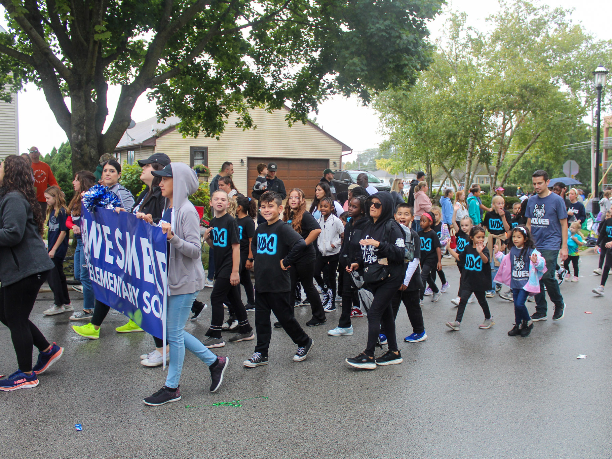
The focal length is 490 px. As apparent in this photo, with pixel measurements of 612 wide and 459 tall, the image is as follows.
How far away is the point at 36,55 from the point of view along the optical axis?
958 cm

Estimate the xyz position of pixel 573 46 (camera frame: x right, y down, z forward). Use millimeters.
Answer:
(14674, -10018, 26432)

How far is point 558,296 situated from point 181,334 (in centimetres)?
518

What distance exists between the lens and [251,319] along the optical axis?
6661 millimetres

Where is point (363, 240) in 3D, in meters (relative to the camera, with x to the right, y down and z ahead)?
(0.56, 0.10, 4.71)

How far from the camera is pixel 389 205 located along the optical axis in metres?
4.86

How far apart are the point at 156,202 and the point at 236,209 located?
1412mm

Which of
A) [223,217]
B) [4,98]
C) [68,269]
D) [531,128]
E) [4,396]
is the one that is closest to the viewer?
[4,396]

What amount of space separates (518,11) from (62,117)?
26268 mm

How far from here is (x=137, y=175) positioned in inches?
566

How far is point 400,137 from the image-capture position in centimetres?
2498

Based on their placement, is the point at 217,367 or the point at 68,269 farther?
the point at 68,269

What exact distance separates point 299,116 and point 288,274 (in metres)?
8.71

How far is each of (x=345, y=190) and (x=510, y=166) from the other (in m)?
19.9

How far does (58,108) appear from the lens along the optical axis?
9987 mm

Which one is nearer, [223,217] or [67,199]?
[223,217]

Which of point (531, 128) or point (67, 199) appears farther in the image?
point (531, 128)

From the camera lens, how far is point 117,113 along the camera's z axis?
10.3 meters

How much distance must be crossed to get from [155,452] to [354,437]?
4.44 ft

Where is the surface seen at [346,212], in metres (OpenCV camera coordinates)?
(0.68, -0.29, 8.15)

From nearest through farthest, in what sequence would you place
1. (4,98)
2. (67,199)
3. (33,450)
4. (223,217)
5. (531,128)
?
(33,450) < (223,217) < (4,98) < (67,199) < (531,128)

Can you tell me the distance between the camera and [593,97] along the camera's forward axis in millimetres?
27165

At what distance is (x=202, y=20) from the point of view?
12296 millimetres
